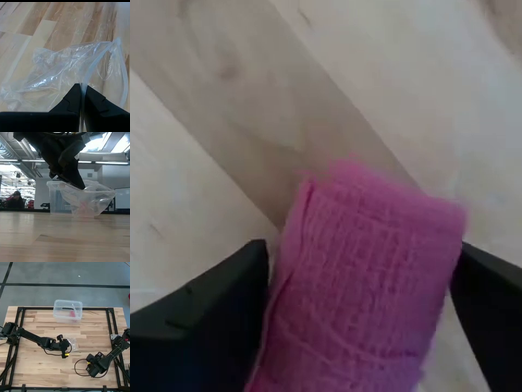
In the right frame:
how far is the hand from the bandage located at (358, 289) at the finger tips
2.6 cm.

